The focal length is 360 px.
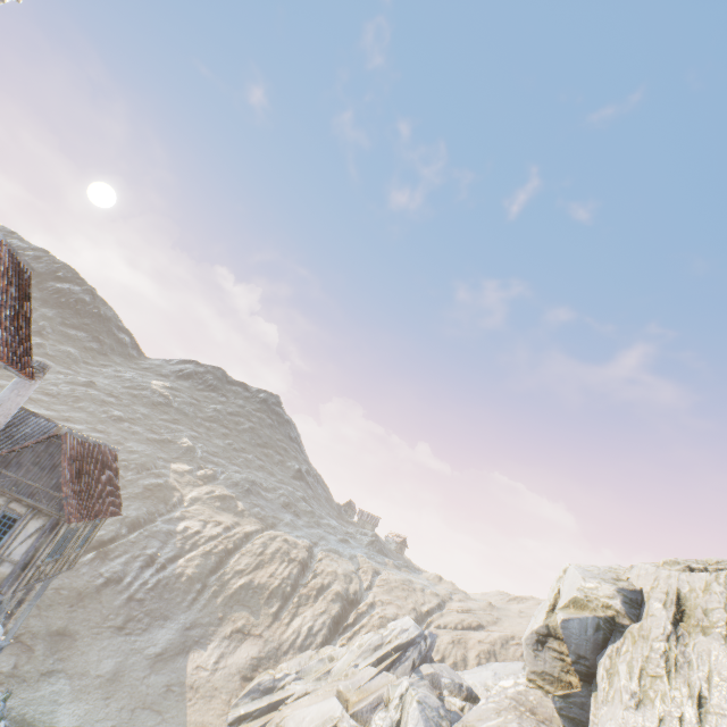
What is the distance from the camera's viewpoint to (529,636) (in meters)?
25.4

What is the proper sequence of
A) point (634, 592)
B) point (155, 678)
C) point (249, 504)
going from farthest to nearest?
point (249, 504), point (155, 678), point (634, 592)

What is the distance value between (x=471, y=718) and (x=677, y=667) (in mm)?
13276

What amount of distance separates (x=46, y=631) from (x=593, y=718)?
123ft

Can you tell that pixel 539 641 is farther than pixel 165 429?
No

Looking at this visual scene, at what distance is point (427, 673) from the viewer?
28016 millimetres

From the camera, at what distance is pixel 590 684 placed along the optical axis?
2108cm

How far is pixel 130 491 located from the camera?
48750mm

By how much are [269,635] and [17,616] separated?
20998 millimetres

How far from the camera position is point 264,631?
1468 inches

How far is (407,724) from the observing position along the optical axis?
902 inches

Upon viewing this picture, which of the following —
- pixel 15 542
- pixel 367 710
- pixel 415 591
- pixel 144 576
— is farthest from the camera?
pixel 415 591

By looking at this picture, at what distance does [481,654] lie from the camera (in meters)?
39.6

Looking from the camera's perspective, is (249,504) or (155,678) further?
(249,504)

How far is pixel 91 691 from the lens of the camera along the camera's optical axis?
1003 inches

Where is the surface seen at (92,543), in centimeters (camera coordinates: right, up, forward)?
(-2793, -1856, 3747)

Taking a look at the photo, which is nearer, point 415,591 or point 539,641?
point 539,641

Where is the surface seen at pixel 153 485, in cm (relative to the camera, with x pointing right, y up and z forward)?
(-3025, -1763, 5247)

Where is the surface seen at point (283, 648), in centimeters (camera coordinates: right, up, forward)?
(-793, -2818, 3600)

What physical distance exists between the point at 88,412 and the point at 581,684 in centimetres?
7483

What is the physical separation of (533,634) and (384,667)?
12.4 meters

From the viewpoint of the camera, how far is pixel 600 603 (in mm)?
22438

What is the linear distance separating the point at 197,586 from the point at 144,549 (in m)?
7.25
